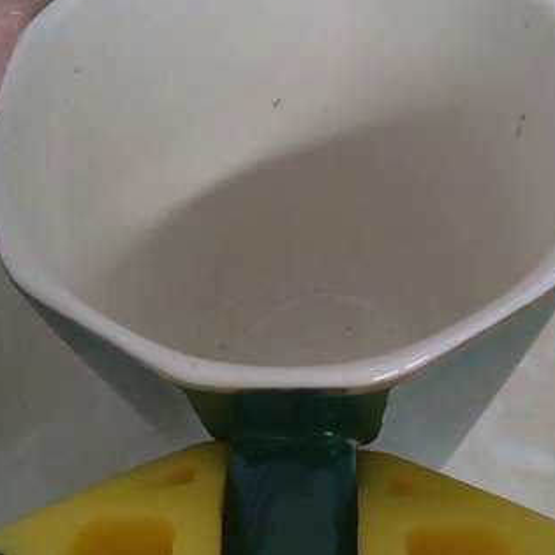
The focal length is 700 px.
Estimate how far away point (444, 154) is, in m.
0.124
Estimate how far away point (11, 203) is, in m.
0.088
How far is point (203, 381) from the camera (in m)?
0.069
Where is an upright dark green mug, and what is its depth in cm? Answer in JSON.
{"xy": [300, 138], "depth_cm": 13.7}
